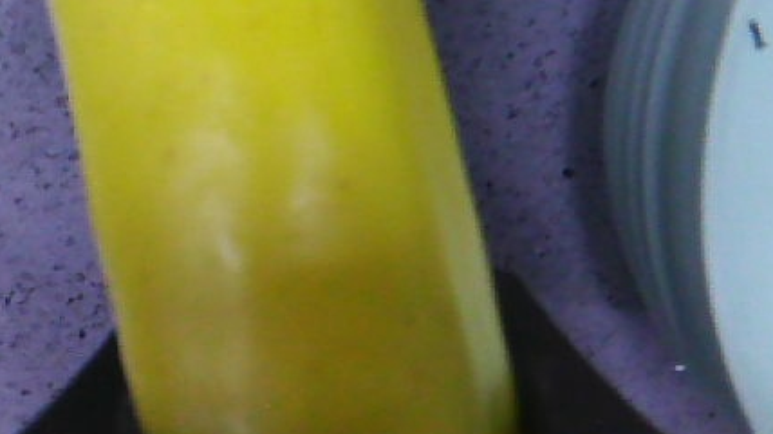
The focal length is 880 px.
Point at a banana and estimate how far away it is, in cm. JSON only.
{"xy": [282, 199], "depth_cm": 7.4}
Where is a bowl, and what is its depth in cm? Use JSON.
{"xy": [716, 131], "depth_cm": 15.4}
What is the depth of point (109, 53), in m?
0.079
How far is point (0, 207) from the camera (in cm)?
22.3
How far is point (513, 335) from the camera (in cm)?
9.2
